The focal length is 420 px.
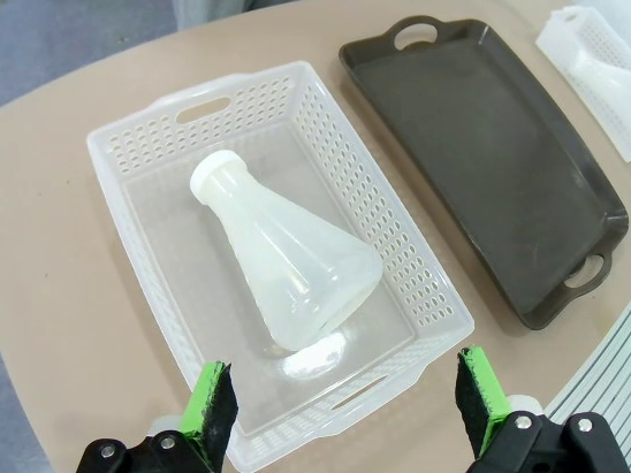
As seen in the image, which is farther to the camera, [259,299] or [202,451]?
[259,299]

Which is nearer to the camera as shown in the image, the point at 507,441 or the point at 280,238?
the point at 507,441

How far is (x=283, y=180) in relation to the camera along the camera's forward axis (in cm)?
40.8

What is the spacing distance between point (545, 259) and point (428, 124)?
213 mm

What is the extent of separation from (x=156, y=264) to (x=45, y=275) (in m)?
0.11

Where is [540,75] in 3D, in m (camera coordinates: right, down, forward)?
(0.366, -0.267, 0.579)

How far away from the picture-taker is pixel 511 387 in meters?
0.38

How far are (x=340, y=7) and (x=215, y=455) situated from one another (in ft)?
1.88

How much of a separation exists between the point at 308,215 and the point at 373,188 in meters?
0.07

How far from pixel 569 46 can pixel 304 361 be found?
63.3cm

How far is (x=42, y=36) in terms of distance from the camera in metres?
1.41

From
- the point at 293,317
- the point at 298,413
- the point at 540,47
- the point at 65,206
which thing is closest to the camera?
the point at 293,317

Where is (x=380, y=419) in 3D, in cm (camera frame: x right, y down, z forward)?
(5.8, 16.5, 34.8)

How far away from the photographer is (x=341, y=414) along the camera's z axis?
272mm

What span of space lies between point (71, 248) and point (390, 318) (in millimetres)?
307

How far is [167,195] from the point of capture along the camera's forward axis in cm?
37.7

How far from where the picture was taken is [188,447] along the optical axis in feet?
0.29

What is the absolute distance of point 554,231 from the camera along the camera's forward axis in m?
0.46

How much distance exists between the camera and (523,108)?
1.730 ft

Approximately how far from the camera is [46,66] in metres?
1.37

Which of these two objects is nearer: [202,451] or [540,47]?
[202,451]

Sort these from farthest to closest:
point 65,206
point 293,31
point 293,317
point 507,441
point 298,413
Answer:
point 293,31, point 65,206, point 298,413, point 293,317, point 507,441

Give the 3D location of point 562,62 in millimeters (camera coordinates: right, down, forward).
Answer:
(417, -300, 579)
